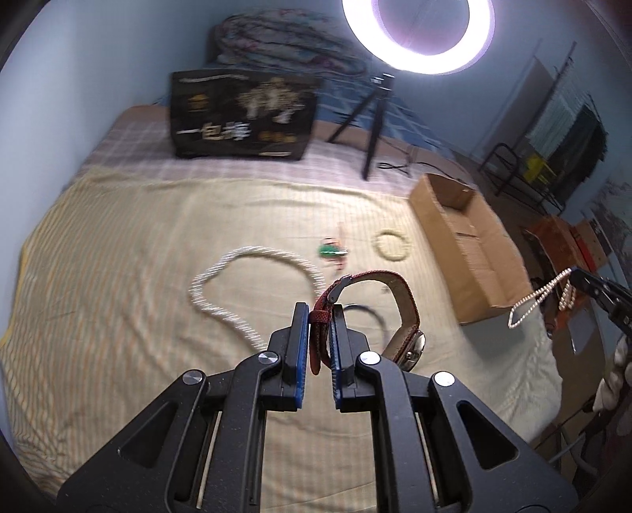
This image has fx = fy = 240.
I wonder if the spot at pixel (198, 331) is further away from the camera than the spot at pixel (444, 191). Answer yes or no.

No.

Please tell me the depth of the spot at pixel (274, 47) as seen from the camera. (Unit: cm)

77.5

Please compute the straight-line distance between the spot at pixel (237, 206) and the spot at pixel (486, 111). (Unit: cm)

227.4

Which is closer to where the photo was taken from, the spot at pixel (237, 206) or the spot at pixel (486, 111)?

spot at pixel (237, 206)

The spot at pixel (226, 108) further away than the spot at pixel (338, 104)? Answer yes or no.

No.

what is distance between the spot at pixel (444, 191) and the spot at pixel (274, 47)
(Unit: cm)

94.3

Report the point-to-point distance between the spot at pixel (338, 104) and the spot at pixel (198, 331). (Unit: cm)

79.5

